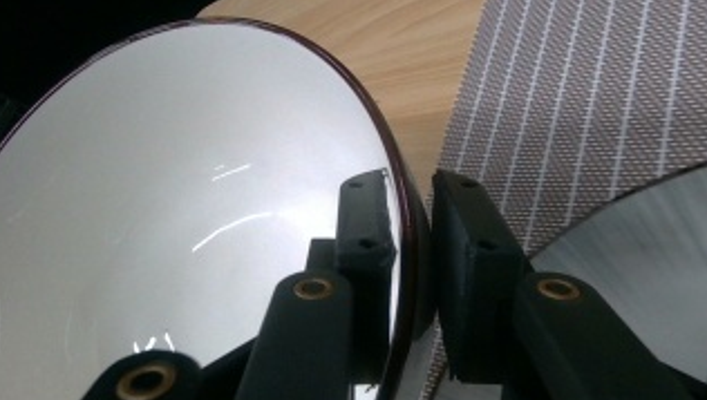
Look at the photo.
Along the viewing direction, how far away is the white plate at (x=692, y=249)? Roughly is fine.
around 12 cm

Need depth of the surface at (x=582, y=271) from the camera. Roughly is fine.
around 13 cm

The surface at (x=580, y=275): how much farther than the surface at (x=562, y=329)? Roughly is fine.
around 7 cm

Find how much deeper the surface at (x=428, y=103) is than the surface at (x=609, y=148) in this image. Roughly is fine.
around 7 cm

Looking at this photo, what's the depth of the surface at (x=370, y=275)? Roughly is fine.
around 8 cm

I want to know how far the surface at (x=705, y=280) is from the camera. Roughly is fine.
around 12 cm

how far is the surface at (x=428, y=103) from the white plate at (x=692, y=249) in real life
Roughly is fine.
around 14 cm

